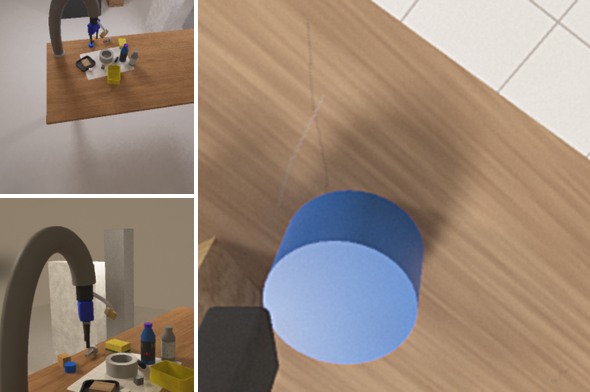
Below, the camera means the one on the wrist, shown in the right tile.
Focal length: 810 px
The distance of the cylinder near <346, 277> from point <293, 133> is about four centimetres.
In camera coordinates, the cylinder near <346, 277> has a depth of twenty-two centimetres.
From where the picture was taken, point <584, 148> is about twenty-two centimetres away.
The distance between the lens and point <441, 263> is twenty-four centimetres.
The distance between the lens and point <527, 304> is twenty-five centimetres.
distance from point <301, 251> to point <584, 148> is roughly eight centimetres
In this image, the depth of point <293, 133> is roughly twenty-two centimetres.
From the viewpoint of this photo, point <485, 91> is twenty-one centimetres away.
